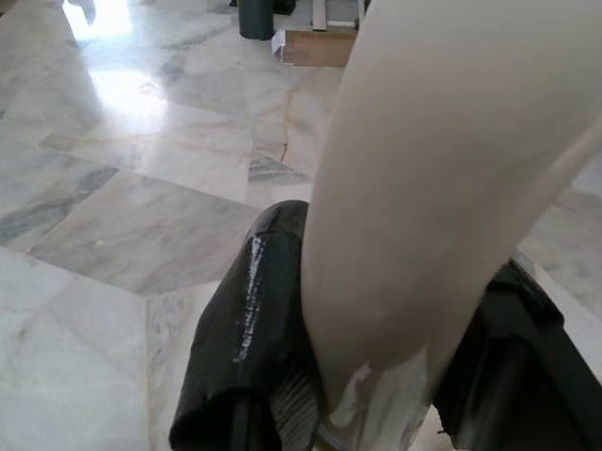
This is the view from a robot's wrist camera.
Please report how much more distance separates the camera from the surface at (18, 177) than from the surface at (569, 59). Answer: ~39 inches.
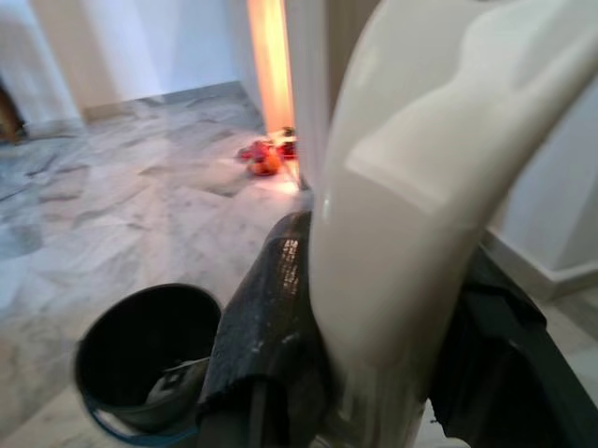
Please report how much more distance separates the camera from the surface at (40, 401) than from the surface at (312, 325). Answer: ~33 inches.
